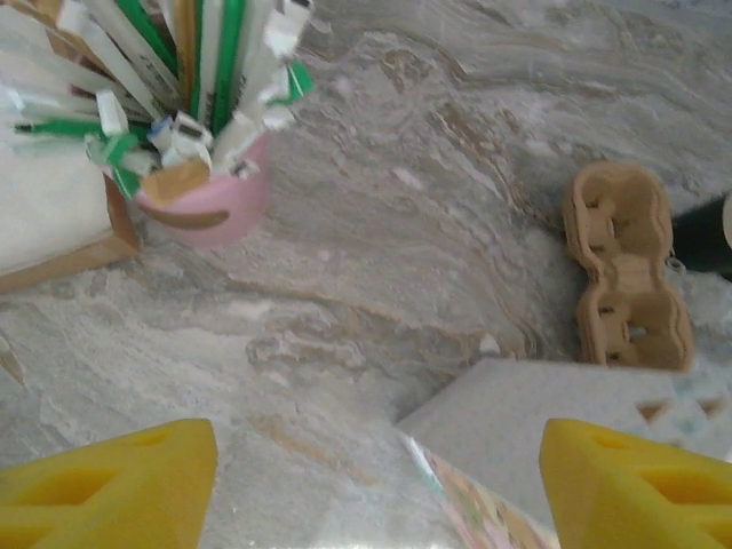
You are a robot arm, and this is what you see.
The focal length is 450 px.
the surface at (649,76) distance from viewpoint: 53.1 centimeters.
the surface at (522,34) z distance from camera: 49.9 centimeters.
camera range to the surface at (550,366): 31.9 centimeters.
camera-to-surface at (53,114) distance: 19.4 centimeters.
the surface at (4,187) camera distance: 34.1 centimeters.
